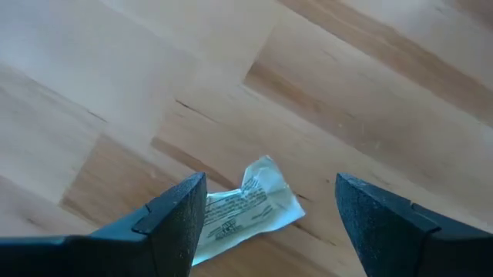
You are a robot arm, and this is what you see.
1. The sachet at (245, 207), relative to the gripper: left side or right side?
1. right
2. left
2.
